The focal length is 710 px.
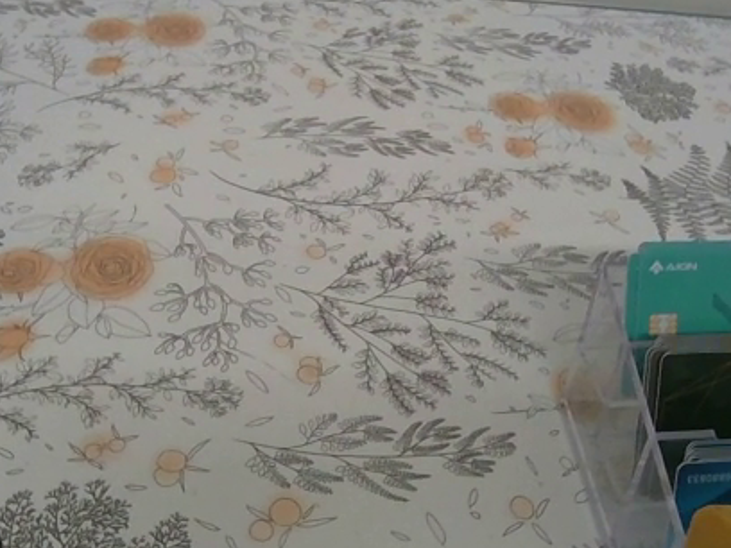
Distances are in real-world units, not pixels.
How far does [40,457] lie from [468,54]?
0.356 m

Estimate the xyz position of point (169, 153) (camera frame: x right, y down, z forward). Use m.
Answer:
(-0.107, -0.066, 0.379)

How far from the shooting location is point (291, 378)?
0.975ft

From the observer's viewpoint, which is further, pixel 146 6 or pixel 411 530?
pixel 146 6

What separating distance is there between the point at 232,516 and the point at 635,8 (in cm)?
53.7

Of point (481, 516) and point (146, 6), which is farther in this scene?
point (146, 6)

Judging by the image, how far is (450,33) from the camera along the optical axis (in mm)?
485

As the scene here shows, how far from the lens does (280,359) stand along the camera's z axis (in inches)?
11.91

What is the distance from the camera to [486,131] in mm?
420

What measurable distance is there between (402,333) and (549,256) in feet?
0.305

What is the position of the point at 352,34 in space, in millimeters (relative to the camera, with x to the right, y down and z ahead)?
(-9, -159, 471)

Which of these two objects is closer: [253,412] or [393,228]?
[253,412]

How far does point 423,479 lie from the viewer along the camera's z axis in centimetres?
27.5

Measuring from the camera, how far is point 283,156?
387mm

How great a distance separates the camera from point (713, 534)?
3.49 inches

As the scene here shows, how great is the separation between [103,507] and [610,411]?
19.0 cm

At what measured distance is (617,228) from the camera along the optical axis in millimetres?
379
